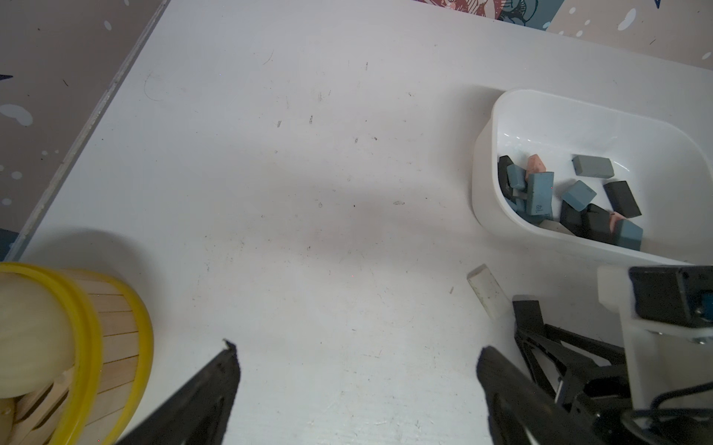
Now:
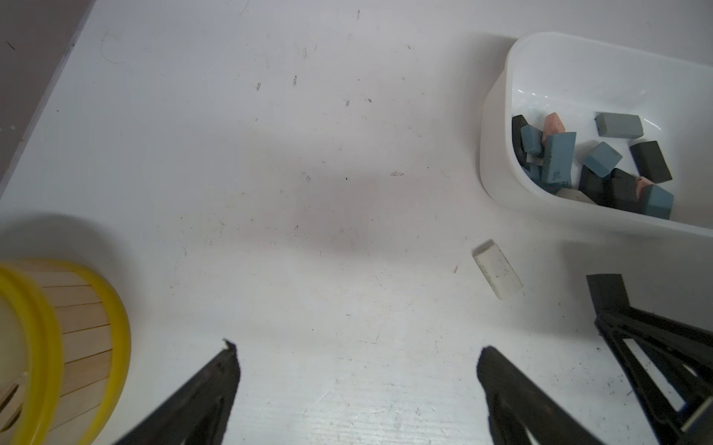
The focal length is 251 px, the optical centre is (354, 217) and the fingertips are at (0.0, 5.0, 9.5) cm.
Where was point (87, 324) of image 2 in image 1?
[120, 330]
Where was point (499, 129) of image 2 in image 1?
[487, 167]
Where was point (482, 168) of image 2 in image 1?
[474, 200]
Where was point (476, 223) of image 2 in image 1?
[469, 248]
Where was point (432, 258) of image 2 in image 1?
[430, 279]
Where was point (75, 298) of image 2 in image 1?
[112, 306]
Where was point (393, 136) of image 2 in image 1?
[395, 169]
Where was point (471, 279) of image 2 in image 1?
[465, 300]
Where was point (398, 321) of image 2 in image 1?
[399, 337]
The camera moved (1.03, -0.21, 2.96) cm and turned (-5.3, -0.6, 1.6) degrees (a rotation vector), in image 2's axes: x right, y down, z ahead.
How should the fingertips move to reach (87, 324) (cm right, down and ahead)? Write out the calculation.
In image 1: (120, 330)
Lens distortion: small
Corrected for the turn = (120, 330) rotated by (5.3, 0.6, -1.6) degrees = (136, 308)
Disparity in x = 136 − 87 = 49 px
Pixels from centre = 136 − 354 = -218 px
Depth = (focal length × move right − pixels from centre × move ahead) / disparity = (251 × 1.03 − (-218) × 2.96) / 49 = (258.53 − (-645.28)) / 49 = 903.81 / 49 = 18.4 cm
Right of the camera ≈ -19.8 cm
Down from the camera ≈ 7.4 cm
Offset = (right, down, depth) − fingertips = (-19.8, 7.4, 18.4) − (0.0, 5.0, 9.5) = (-19.8, 2.4, 8.9) cm
If I closed now, would that point be between the fingertips? no
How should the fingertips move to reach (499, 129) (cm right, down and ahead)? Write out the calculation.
In image 1: (487, 167)
Lens distortion: small, but non-square pixels can throw off triangulation
Depth ≈ 22.0 cm
Right of the camera ≈ 12.7 cm
Down from the camera ≈ -7.2 cm
Offset = (right, down, depth) − fingertips = (12.7, -7.2, 22.0) − (0.0, 5.0, 9.5) = (12.7, -12.2, 12.5) cm
If I closed now, would that point be between the fingertips? no
